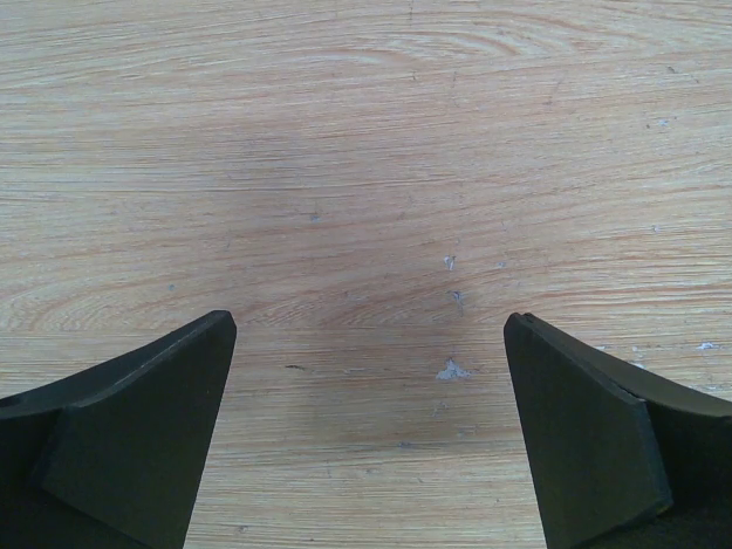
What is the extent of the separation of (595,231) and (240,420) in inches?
6.19

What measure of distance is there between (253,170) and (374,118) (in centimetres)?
5.8

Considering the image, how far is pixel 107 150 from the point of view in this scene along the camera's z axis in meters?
0.211

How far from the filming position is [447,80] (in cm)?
20.5

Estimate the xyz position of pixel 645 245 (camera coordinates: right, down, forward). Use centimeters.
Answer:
(11.0, -1.2, 17.9)

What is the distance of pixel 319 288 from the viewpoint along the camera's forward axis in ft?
0.607

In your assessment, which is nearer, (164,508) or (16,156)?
(164,508)

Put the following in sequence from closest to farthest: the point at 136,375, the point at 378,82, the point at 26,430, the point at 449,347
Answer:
1. the point at 26,430
2. the point at 136,375
3. the point at 449,347
4. the point at 378,82

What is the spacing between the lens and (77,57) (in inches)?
8.88

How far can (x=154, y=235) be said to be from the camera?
0.198 meters

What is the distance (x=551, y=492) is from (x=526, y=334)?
0.040 meters

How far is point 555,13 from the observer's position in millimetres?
209

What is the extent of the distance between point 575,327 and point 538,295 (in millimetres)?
18

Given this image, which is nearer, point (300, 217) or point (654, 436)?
point (654, 436)

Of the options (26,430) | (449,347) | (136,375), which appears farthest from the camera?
(449,347)

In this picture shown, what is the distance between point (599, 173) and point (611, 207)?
0.015 m

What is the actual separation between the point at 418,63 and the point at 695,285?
0.147m

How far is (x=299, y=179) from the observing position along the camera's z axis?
0.198 m

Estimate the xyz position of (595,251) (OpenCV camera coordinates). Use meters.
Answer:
(0.090, -0.009, 0.180)

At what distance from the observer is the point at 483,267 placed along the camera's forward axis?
182 mm

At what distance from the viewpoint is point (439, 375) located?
172mm

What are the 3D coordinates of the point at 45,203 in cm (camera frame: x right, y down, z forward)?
(-14.6, -3.2, 20.6)
